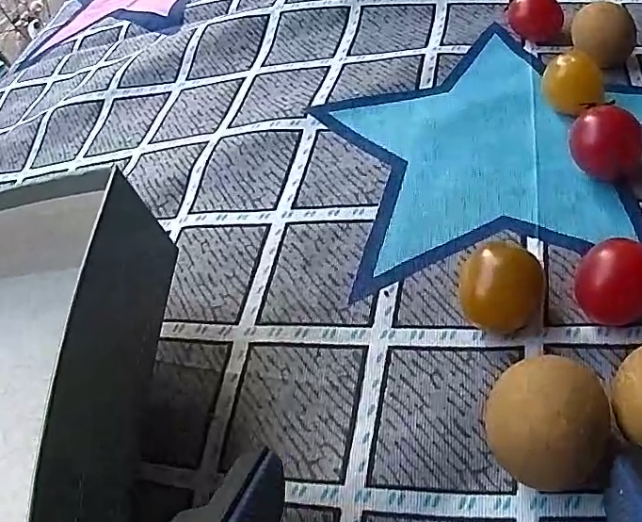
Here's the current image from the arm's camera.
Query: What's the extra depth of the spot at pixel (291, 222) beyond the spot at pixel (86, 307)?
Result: By about 6.4cm.
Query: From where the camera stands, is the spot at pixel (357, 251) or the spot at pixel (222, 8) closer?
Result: The spot at pixel (357, 251) is the nearer one.
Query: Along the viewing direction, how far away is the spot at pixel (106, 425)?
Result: 11.8cm, roughly.
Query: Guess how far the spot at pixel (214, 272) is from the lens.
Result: Estimated at 17.9cm.
